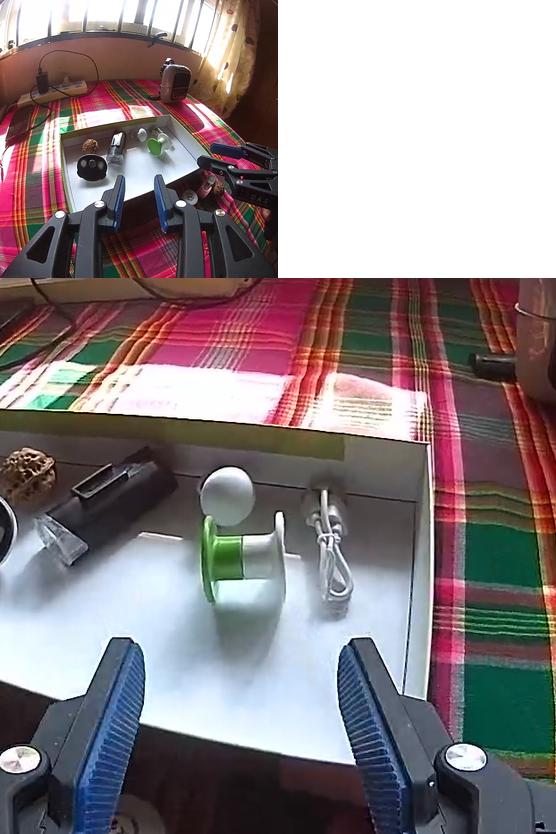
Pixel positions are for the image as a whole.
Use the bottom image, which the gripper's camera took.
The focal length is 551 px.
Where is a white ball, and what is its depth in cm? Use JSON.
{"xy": [225, 492], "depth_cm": 23.7}
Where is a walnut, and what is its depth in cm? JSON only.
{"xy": [27, 472], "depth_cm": 25.4}
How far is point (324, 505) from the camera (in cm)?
23.0
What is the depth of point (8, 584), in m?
0.234
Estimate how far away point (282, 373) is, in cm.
34.9
